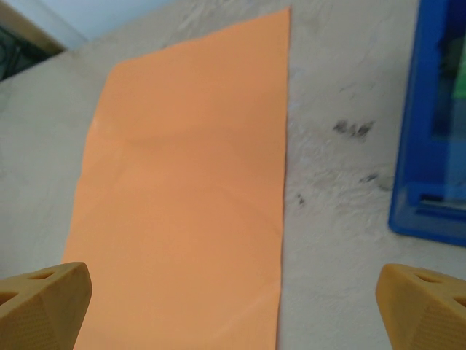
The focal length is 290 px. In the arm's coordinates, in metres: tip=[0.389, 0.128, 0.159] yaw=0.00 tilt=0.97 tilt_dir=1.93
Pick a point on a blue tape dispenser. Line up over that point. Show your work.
Blue tape dispenser: at (435, 124)
Spot straight below the gripper: (321, 289)
Error right in the picture ≈ 0.085 m
Error up in the picture ≈ 0.085 m
Picture right, in the arm's axes = (cos(yaw), sin(yaw)) = (cos(0.00), sin(0.00)) = (1.000, 0.000)
Picture up, in the arm's axes = (-sin(yaw), cos(yaw)) = (0.000, 1.000)
Move = error right × picture right + error up × picture up = 0.085 × (1.000, 0.000) + 0.085 × (0.000, 1.000) = (0.085, 0.085) m
Goal = tip + move = (0.389, 0.128) + (0.085, 0.085) = (0.474, 0.213) m
Distance to move = √(0.085² + 0.085²) = 0.120 m
Lined up already (within 0.02 m)? 0.120 ≥ 0.02, so no
